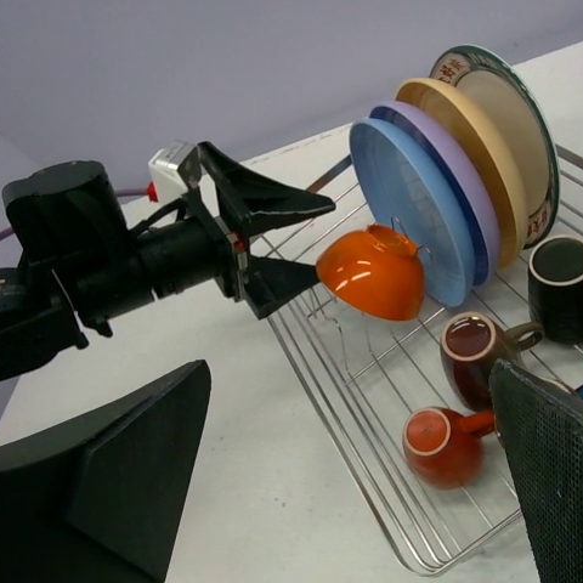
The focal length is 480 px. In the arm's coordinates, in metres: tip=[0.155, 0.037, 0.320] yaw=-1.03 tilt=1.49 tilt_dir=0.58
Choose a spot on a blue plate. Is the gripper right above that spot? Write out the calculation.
Blue plate: at (409, 197)
Spot straight below the gripper: (522, 519)
Gap right in the picture ≈ -0.040 m
Gap up in the picture ≈ 0.300 m
Picture right, in the arm's axes = (cos(yaw), sin(yaw)) = (cos(-1.03), sin(-1.03)) = (0.515, -0.857)
Picture up, in the arm's axes = (-sin(yaw), cos(yaw)) = (0.857, 0.515)
Move = gap right * picture right + gap up * picture up = -0.040 * (0.515, -0.857) + 0.300 * (0.857, 0.515) = (0.236, 0.189) m
Goal = tip + move = (0.155, 0.037) + (0.236, 0.189) = (0.391, 0.226) m
Distance to move = sqrt(0.236^2 + 0.189^2) = 0.302 m
Lined up (within 0.02 m)? 0.302 >= 0.02, so no
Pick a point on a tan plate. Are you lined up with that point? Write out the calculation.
Tan plate: at (436, 97)
Spot straight below the gripper: (522, 519)
Gap right in the picture ≈ 0.022 m (measured in the arm's xy plane; from this camera angle, the point appears left of the landing spot)
Gap up in the picture ≈ 0.297 m
Picture right, in the arm's axes = (cos(yaw), sin(yaw)) = (cos(-1.03), sin(-1.03)) = (0.515, -0.857)
Picture up, in the arm's axes = (-sin(yaw), cos(yaw)) = (0.857, 0.515)
Move = gap right * picture right + gap up * picture up = 0.022 * (0.515, -0.857) + 0.297 * (0.857, 0.515) = (0.266, 0.134) m
Goal = tip + move = (0.155, 0.037) + (0.266, 0.134) = (0.421, 0.171) m
Distance to move = sqrt(0.266^2 + 0.134^2) = 0.298 m
Lined up (within 0.02 m)? 0.298 >= 0.02, so no
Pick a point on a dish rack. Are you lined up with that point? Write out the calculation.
Dish rack: at (367, 371)
Spot straight below the gripper: (522, 519)
Gap right in the picture ≈ -0.133 m
Gap up in the picture ≈ 0.160 m
Picture right, in the arm's axes = (cos(yaw), sin(yaw)) = (cos(-1.03), sin(-1.03)) = (0.515, -0.857)
Picture up, in the arm's axes = (-sin(yaw), cos(yaw)) = (0.857, 0.515)
Move = gap right * picture right + gap up * picture up = -0.133 * (0.515, -0.857) + 0.160 * (0.857, 0.515) = (0.069, 0.196) m
Goal = tip + move = (0.155, 0.037) + (0.069, 0.196) = (0.224, 0.233) m
Distance to move = sqrt(0.069^2 + 0.196^2) = 0.208 m
Lined up (within 0.02 m)? 0.208 >= 0.02, so no
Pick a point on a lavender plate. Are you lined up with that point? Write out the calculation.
Lavender plate: at (405, 115)
Spot straight below the gripper: (522, 519)
Gap right in the picture ≈ -0.003 m
Gap up in the picture ≈ 0.269 m
Picture right, in the arm's axes = (cos(yaw), sin(yaw)) = (cos(-1.03), sin(-1.03)) = (0.515, -0.857)
Picture up, in the arm's axes = (-sin(yaw), cos(yaw)) = (0.857, 0.515)
Move = gap right * picture right + gap up * picture up = -0.003 * (0.515, -0.857) + 0.269 * (0.857, 0.515) = (0.229, 0.141) m
Goal = tip + move = (0.155, 0.037) + (0.229, 0.141) = (0.384, 0.178) m
Distance to move = sqrt(0.229^2 + 0.141^2) = 0.269 m
Lined up (within 0.02 m)? 0.269 >= 0.02, so no
